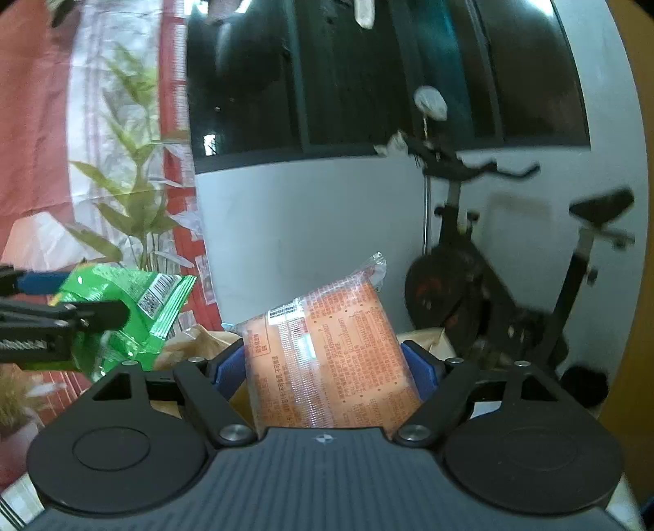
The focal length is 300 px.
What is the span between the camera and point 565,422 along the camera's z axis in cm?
4.6

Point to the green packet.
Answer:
(135, 313)

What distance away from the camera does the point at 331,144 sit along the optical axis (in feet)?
4.575

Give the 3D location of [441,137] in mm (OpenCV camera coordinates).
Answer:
(637, -719, 1465)

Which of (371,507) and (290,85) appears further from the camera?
(290,85)

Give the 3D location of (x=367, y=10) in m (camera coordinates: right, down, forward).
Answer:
(0.100, -0.602, 0.514)

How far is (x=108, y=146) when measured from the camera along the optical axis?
51.7 centimetres

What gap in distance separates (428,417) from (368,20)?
0.765 meters

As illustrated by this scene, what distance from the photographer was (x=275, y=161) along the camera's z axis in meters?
1.190

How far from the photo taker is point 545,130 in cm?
92.7

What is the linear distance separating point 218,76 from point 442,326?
153.2 centimetres

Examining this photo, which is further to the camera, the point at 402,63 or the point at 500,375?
the point at 402,63

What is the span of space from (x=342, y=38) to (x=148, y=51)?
4.007 feet

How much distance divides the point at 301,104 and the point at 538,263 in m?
1.269

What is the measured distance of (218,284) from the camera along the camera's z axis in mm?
1119

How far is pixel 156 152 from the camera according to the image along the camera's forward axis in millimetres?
648

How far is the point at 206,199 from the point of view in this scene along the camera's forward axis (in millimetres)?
1044

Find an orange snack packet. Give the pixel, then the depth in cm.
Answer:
[330,360], 11.5 cm

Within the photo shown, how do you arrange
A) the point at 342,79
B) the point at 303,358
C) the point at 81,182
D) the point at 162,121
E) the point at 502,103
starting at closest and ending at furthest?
the point at 303,358 → the point at 81,182 → the point at 162,121 → the point at 502,103 → the point at 342,79
